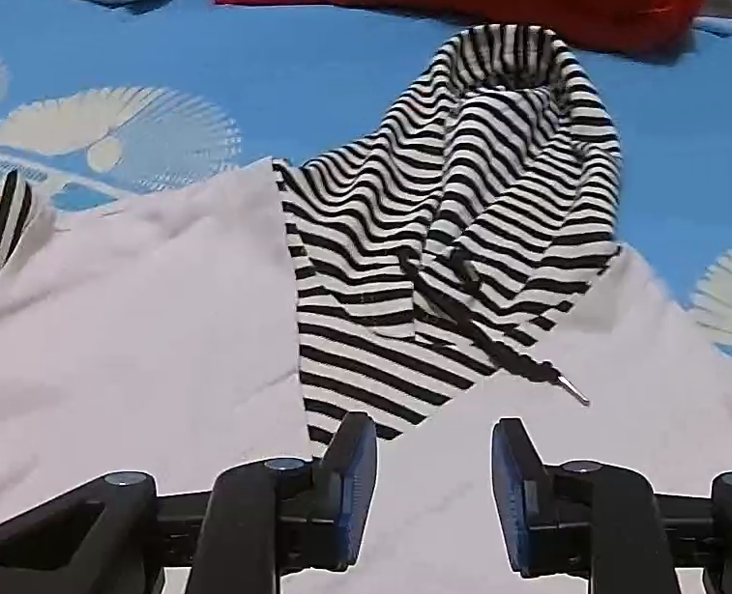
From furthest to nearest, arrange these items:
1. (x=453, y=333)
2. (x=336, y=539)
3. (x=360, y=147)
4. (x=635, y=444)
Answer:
(x=360, y=147) → (x=453, y=333) → (x=635, y=444) → (x=336, y=539)

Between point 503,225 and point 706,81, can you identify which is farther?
point 706,81

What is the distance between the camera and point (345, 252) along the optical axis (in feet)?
1.426

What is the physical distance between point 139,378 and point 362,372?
0.388 ft

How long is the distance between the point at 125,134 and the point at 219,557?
563 millimetres

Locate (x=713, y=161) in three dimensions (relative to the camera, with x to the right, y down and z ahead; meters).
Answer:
(0.294, -0.114, 0.557)

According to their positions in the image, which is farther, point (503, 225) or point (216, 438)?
point (503, 225)

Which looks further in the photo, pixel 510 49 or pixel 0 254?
pixel 510 49

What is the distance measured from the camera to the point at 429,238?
1.496 ft

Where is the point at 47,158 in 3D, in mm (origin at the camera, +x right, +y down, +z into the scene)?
(-266, -111, 552)

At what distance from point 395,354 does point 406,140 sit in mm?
215

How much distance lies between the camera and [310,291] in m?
0.418

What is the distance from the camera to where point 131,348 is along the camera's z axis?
0.385m

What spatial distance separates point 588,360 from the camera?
0.377 m

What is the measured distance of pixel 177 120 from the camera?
0.599 metres

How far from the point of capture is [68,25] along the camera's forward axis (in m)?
0.792

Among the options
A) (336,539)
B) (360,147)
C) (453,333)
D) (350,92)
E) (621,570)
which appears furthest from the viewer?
(350,92)

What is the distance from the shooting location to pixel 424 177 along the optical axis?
0.512 meters

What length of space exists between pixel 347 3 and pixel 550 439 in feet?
2.053

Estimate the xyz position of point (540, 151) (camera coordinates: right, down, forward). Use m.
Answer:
(0.132, -0.111, 0.532)

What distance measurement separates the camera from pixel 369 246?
45.2cm

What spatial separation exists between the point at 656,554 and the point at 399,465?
26.1cm

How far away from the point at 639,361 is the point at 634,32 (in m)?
0.482
